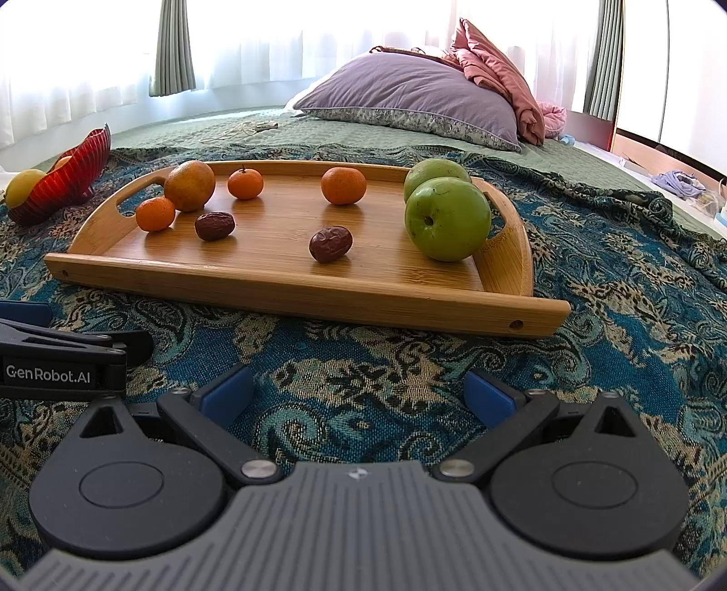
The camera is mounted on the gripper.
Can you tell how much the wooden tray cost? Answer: No, I can't tell what the tray cost from this photo.
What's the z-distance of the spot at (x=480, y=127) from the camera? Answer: ~28.9 inches
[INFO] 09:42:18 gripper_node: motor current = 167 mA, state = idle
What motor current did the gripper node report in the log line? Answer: 167 mA
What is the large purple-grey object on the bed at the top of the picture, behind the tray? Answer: It is a pillow.
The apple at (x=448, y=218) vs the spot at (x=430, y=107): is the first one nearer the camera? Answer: yes
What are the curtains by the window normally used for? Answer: They are normally used to block light and give privacy.
